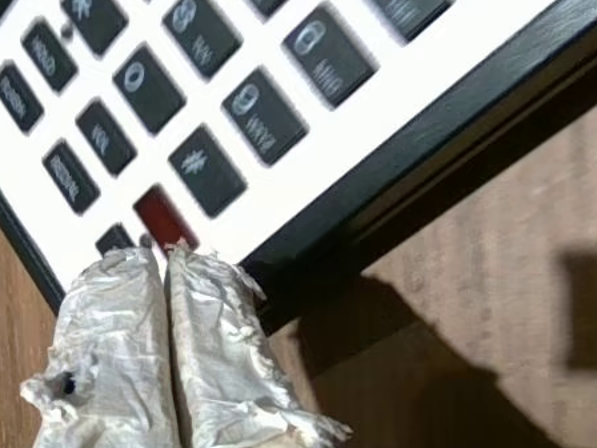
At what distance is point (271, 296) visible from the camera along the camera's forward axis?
167mm

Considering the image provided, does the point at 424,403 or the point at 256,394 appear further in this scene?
the point at 424,403

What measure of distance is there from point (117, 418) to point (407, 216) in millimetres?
113

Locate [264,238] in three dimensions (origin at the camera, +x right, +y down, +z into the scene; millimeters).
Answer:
(-7, 3, 161)

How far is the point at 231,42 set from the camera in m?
0.16

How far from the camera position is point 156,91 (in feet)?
0.55

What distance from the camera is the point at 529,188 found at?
0.18 meters

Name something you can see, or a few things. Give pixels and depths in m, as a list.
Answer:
- red key (160, 219): 0.170 m

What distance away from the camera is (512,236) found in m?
0.18

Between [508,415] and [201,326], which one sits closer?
[201,326]

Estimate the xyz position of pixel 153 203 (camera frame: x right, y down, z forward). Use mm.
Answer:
(-29, -4, 170)

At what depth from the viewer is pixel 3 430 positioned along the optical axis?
223 mm

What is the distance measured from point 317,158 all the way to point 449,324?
0.05 meters

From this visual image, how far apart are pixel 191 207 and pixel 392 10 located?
0.163 feet

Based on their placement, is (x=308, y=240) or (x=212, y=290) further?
(x=308, y=240)

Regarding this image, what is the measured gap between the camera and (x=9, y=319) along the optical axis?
0.729 ft

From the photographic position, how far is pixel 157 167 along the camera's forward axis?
0.17 meters

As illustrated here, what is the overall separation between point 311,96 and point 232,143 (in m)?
0.02
